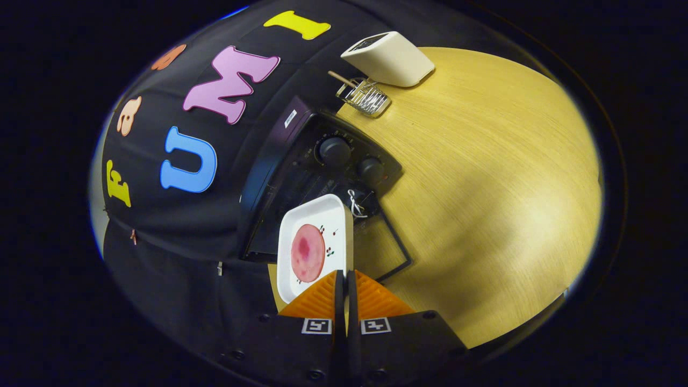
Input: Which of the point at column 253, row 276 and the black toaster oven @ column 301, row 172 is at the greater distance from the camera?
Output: point at column 253, row 276
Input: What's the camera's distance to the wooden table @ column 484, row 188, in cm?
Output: 19.7
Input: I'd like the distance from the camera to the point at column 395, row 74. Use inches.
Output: 11.6
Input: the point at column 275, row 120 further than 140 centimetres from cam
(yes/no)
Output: No.
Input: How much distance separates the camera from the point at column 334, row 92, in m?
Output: 0.624
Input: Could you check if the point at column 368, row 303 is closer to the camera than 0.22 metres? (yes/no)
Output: Yes.
